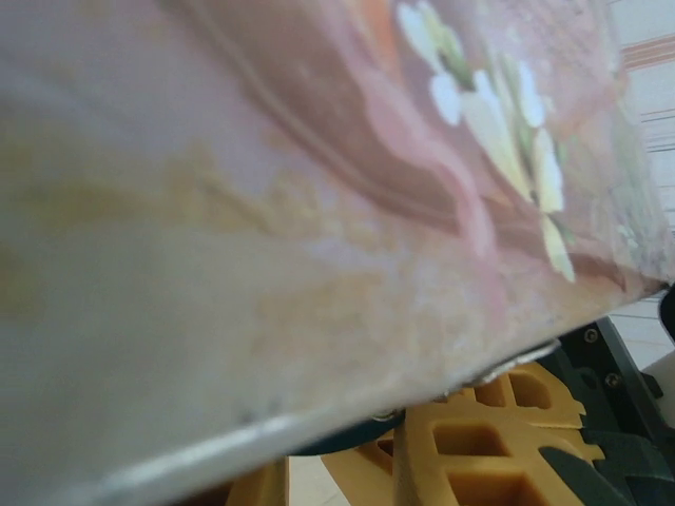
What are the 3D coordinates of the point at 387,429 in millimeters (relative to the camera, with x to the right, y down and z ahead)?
(9, 31, 71)

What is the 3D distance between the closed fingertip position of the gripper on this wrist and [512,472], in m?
0.045

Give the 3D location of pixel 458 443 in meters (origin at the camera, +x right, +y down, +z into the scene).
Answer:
(0.020, 0.031, 0.065)

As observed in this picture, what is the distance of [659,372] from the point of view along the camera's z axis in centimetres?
12.6

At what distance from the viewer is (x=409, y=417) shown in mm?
72

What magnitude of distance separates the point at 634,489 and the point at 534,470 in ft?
0.218

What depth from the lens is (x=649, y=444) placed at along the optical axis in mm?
106

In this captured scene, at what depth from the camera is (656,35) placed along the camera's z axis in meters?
0.496

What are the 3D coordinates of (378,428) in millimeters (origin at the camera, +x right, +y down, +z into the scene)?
(8, 30, 70)

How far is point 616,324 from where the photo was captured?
55.3 cm

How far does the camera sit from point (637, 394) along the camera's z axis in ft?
0.381

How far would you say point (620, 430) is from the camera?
112 millimetres

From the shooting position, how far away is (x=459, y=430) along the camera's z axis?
6.7cm

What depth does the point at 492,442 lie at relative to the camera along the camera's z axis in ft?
0.209

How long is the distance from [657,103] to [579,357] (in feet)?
1.763

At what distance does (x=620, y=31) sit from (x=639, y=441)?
0.598 m

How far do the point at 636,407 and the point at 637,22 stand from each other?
0.590 metres
